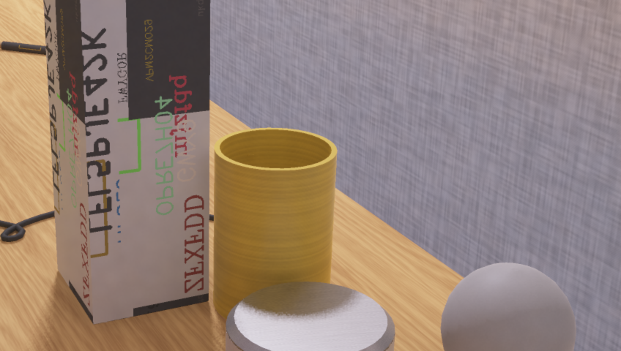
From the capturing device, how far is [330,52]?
1.216 meters

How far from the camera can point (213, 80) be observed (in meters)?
1.523

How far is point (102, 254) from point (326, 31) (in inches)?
26.97

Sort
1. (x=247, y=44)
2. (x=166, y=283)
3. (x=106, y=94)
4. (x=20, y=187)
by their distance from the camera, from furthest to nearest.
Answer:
(x=247, y=44) > (x=20, y=187) > (x=166, y=283) > (x=106, y=94)

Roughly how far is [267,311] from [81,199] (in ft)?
0.394

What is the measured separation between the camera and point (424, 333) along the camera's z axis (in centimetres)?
59.8

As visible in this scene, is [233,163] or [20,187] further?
[20,187]

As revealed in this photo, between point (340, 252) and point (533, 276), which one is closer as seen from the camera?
point (533, 276)

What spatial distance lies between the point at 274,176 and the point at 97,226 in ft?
0.323

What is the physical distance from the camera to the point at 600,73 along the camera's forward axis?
2.772 ft

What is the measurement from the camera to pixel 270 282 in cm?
58.3

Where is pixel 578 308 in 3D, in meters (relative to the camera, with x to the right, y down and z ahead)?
(0.227, 0.113, 0.909)

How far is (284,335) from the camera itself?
52.1 centimetres

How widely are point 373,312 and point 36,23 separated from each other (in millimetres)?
788

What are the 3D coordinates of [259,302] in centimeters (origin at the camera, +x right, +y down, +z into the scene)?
(-2.6, 6.5, 55.0)

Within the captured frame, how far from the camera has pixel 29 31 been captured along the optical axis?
1175 mm

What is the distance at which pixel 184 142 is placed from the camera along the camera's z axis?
57.8 cm
